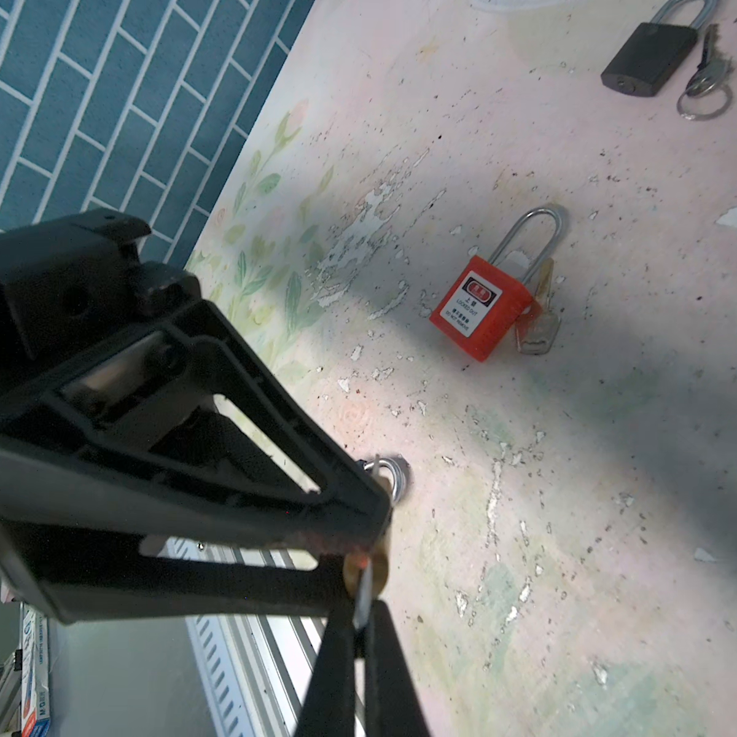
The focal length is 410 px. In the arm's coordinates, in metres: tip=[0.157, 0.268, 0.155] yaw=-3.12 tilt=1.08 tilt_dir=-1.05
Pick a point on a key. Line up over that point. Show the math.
Key: pixel (364, 594)
Going straight down, the gripper lands at: (558, 601)
Gap right in the picture ~ 0.006 m (as if seen from straight overhead; perspective puts the point's pixel left of the landing spot)
Gap up in the picture ~ 0.006 m
Picture right, in the arm's axes = (cos(yaw), sin(yaw)) = (cos(-3.12), sin(-3.12)) = (-1.000, -0.022)
Picture up, in the arm's axes = (-sin(yaw), cos(yaw)) = (0.022, -1.000)
Move = gap right * picture right + gap up * picture up = 0.006 * (-1.000, -0.022) + 0.006 * (0.022, -1.000) = (-0.006, -0.006) m
New position = tip + move = (0.157, 0.268) + (-0.006, -0.006) = (0.151, 0.262) m
Length of the move = sqrt((-0.006)**2 + (-0.006)**2) = 0.008 m
Lined up before the move (within 0.02 m)? 0.008 < 0.02, so yes
